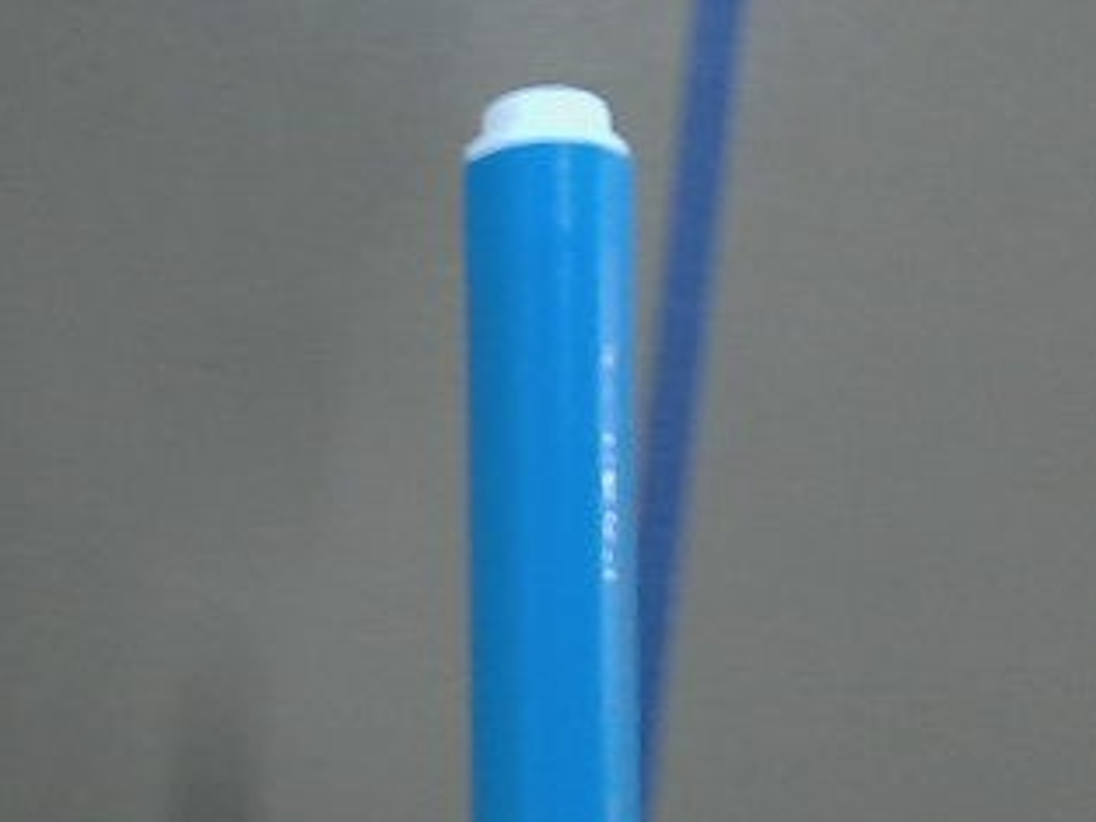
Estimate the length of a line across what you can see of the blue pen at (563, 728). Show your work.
Physical size ≈ 1.4 cm
Edge pixels: (475, 730), (636, 728)
Size in the image = sqrt((636 - 475)^2 + (730 - 728)^2) = 161 px
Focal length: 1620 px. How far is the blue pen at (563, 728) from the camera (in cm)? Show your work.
Depth = focal length * physical size / size in the image = 1620 * 1.4 / 161 = 14.1 cm
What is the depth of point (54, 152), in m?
0.305
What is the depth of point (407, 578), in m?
0.318
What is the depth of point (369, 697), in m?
0.319
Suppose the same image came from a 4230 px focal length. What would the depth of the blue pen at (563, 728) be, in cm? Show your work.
Depth = focal length * physical size / size in the image = 4230 * 1.4 / 161 = 36.8 cm
